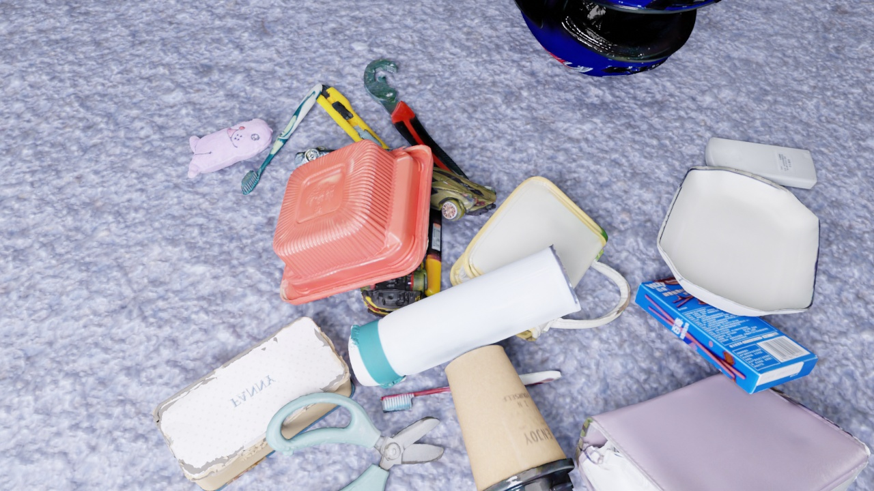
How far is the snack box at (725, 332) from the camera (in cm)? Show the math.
Edge pixels: (645, 281), (791, 380)
Physical size across the line of sight ≈ 17.8 cm
Size in pixels = √((791 − 645)² + (380 − 281)²) = 176 px
Focal length ≈ 630 px
Depth = focal length × physical size ÷ size in pixels = 630 × 17.8 ÷ 176 = 63.7 cm
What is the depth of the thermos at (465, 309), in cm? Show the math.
Edge pixels: (350, 363), (567, 277)
Physical size across the line of sight ≈ 22.5 cm
Size in pixels = √((567 − 350)² + (363 − 277)²) = 233 px
Depth = focal length × physical size ÷ size in pixels = 630 × 22.5 ÷ 233 = 60.8 cm
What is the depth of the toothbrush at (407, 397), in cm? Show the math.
Edge pixels: (382, 404), (560, 377)
Physical size across the line of sight ≈ 18.1 cm
Size in pixels = √((560 − 382)² + (404 − 377)²) = 180 px
Depth = focal length × physical size ÷ size in pixels = 630 × 18.1 ÷ 180 = 63.4 cm
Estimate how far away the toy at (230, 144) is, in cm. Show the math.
Edge pixels: (191, 157), (272, 133)
Physical size across the line of sight ≈ 10.2 cm
Size in pixels = √((272 − 191)² + (157 − 133)²) = 84 px
Depth = focal length × physical size ÷ size in pixels = 630 × 10.2 ÷ 84 = 76.5 cm
